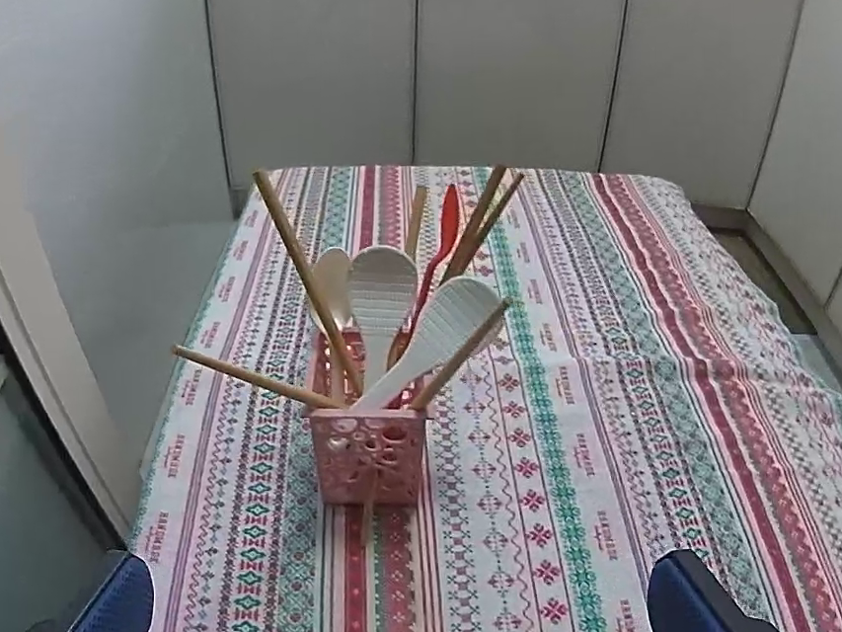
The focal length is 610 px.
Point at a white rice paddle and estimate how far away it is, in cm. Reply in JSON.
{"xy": [463, 303], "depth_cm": 36.2}
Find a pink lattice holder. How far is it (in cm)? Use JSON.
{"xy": [364, 455], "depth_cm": 38.0}
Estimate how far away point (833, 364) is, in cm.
100.4
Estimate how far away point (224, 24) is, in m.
0.98
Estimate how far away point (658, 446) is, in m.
0.46
